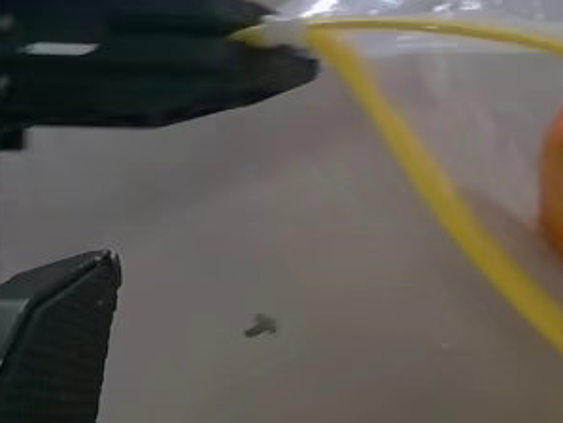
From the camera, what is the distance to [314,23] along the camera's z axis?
0.600 feet

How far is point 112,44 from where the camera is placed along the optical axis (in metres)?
0.168

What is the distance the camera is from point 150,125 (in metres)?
0.178

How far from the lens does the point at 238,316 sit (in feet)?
0.633

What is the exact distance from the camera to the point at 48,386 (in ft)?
0.251

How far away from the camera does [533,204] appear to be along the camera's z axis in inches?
8.17

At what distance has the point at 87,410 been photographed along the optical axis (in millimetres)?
90
